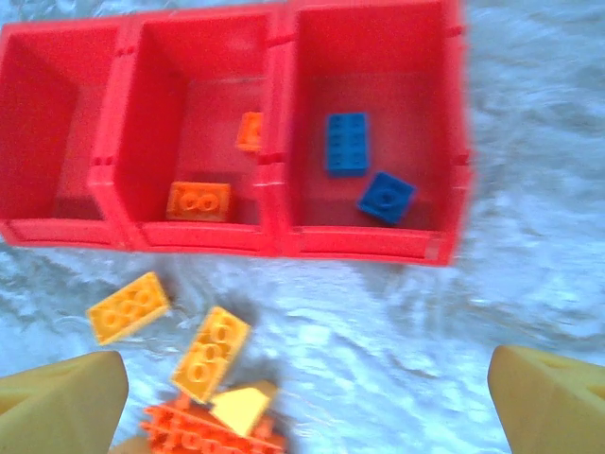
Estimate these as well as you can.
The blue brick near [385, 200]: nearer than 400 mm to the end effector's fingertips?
Yes.
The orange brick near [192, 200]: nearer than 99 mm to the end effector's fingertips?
No.
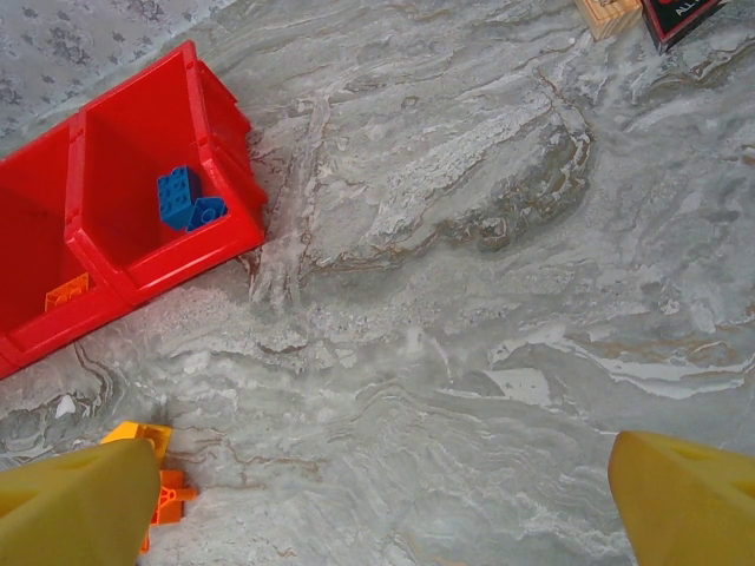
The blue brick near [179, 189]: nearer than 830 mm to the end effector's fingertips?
Yes.
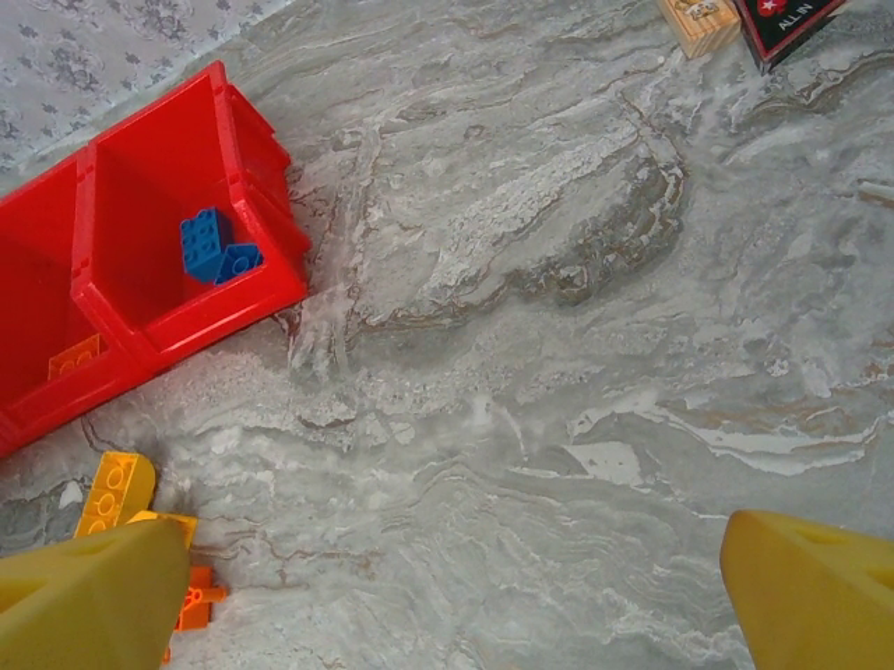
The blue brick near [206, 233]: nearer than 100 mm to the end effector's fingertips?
No.
